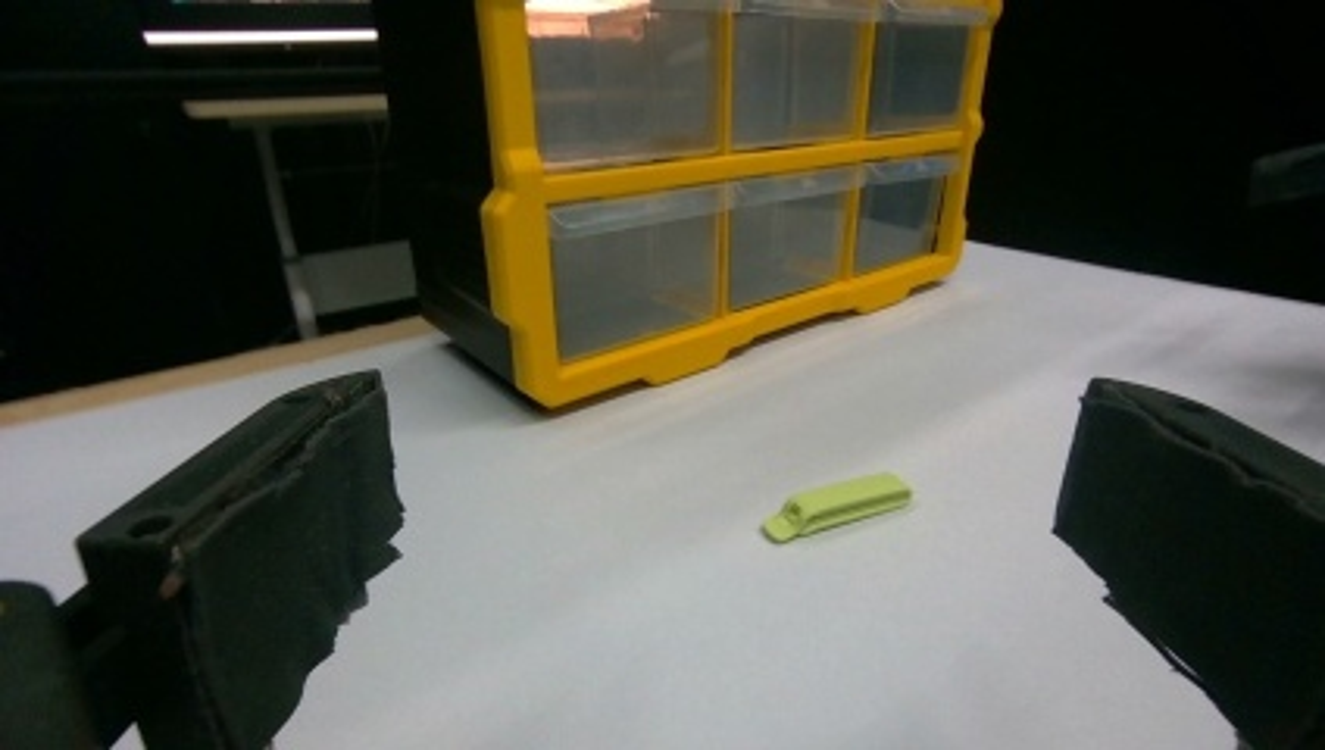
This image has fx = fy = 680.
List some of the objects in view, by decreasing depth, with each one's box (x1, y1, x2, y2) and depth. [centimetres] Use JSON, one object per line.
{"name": "yellow black drawer organizer", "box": [375, 0, 1000, 406], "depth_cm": 33.3}
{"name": "green plastic clip", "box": [762, 475, 912, 544], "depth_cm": 27.1}

